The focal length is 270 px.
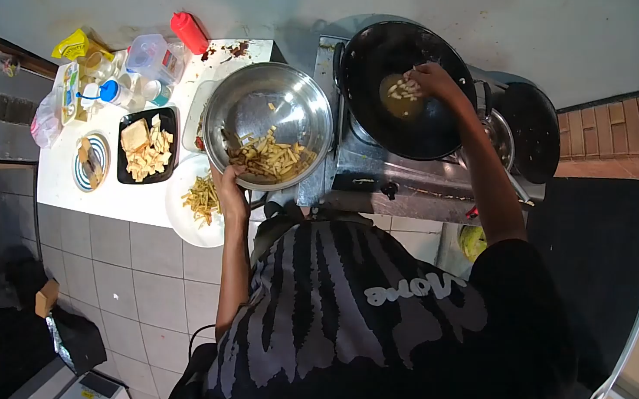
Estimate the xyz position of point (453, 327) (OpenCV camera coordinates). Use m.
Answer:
(0.115, 0.108, 0.187)

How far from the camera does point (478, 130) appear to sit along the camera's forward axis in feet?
1.179

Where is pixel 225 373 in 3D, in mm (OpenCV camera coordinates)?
(-90, 168, 205)

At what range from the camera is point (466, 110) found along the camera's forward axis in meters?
0.373

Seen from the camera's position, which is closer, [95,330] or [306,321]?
[306,321]

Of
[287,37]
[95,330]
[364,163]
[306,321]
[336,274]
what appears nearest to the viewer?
[306,321]

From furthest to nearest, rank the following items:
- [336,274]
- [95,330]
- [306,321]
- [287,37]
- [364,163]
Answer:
[95,330], [287,37], [364,163], [336,274], [306,321]

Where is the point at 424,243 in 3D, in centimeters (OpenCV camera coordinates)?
(64.6, 27.0, 154.4)

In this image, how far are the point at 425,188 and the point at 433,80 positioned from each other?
302 mm

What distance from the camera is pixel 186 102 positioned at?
0.693 meters

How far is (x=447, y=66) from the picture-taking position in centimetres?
51.7

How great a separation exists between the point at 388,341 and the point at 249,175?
15.77 inches

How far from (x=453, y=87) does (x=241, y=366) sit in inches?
19.56

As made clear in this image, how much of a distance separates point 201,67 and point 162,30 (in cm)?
19.5

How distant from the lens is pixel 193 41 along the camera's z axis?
0.614m

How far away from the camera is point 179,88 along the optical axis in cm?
68.7

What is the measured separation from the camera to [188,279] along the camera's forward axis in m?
1.444

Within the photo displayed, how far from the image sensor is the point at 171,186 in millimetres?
677

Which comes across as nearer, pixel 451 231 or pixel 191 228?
pixel 191 228

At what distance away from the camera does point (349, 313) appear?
0.239m

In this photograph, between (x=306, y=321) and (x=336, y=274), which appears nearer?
(x=306, y=321)

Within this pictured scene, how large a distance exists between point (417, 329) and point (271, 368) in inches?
5.12

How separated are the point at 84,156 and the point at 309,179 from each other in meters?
0.793
